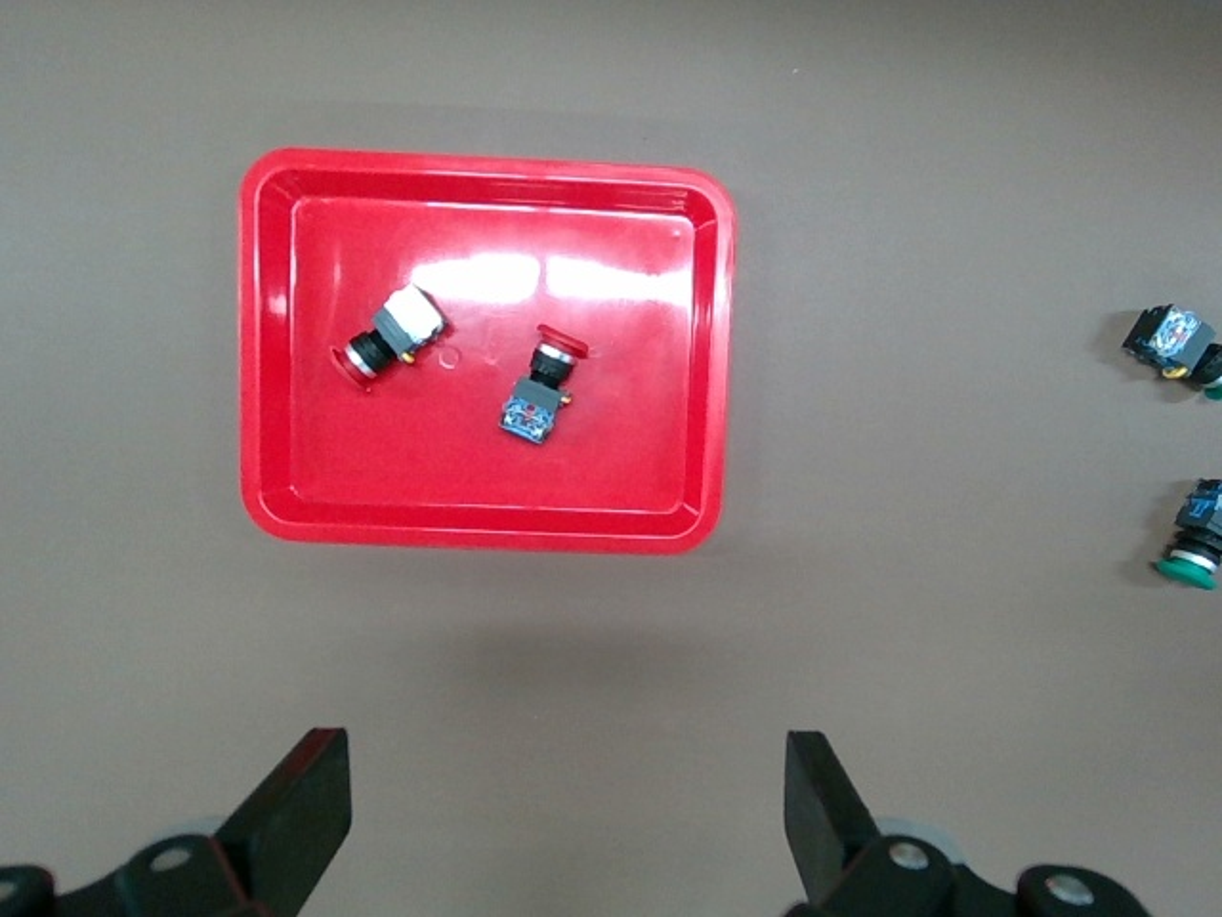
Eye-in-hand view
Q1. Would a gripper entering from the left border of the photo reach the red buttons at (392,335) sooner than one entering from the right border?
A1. Yes

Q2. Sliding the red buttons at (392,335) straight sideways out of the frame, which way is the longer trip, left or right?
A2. Right

